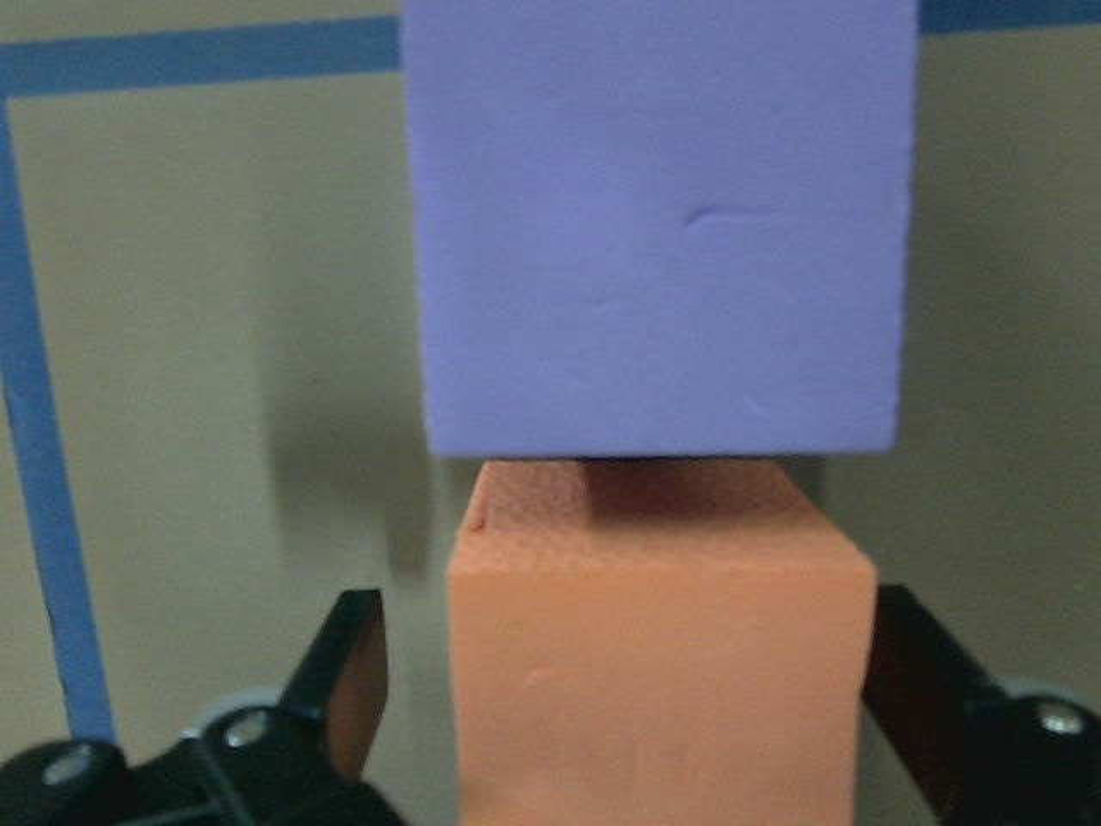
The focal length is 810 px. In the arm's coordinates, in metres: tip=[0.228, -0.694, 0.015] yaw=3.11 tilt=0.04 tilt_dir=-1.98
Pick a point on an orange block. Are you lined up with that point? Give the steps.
Orange block: at (654, 653)
Going straight down, the gripper lands at: (622, 605)
Offset right in the image ≈ 0.002 m
Offset up in the image ≈ 0.014 m (measured in the arm's xy plane; from this camera angle, the point appears below the landing spot)
Image right, in the arm's axes = (cos(yaw), sin(yaw)) = (cos(3.11), sin(3.11)) = (-1.000, 0.032)
Image up, in the arm's axes = (-sin(yaw), cos(yaw)) = (-0.032, -1.000)
Move = offset right × image right + offset up × image up = 0.002 × (-1.000, 0.032) + 0.014 × (-0.032, -1.000) = (-0.002, -0.014) m
New position = tip + move = (0.228, -0.694) + (-0.002, -0.014) = (0.226, -0.708) m
Distance to move = √((-0.002)² + (-0.014)²) = 0.014 m
Lined up (within 0.02 m)? 0.014 < 0.02, so yes
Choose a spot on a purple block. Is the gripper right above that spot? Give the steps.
Purple block: at (663, 224)
Going straight down, the gripper lands at: (622, 605)
Offset right in the image ≈ 0.003 m
Offset up in the image ≈ 0.071 m
Image right, in the arm's axes = (cos(yaw), sin(yaw)) = (cos(3.11), sin(3.11)) = (-1.000, 0.032)
Image up, in the arm's axes = (-sin(yaw), cos(yaw)) = (-0.032, -1.000)
Move = offset right × image right + offset up × image up = 0.003 × (-1.000, 0.032) + 0.071 × (-0.032, -1.000) = (-0.005, -0.071) m
New position = tip + move = (0.228, -0.694) + (-0.005, -0.071) = (0.223, -0.765) m
Distance to move = √((-0.005)² + (-0.071)²) = 0.071 m
Lined up (within 0.02 m)? 0.071 ≥ 0.02, so no
